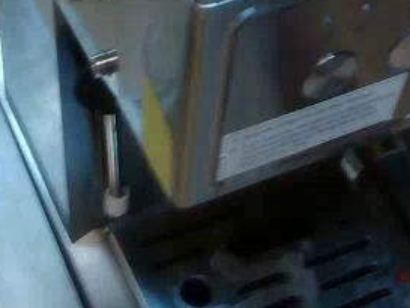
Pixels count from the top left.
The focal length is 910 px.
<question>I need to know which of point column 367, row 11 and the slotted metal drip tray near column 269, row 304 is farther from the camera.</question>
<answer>I'd go with the slotted metal drip tray near column 269, row 304.</answer>
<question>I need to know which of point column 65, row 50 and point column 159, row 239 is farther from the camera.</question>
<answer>I'd go with point column 159, row 239.</answer>
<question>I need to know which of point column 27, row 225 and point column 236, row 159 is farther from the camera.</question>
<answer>I'd go with point column 27, row 225.</answer>
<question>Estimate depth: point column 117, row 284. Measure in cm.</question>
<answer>Roughly 49.0 cm from the viewpoint.</answer>
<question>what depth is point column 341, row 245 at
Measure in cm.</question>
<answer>Around 51.2 cm.</answer>
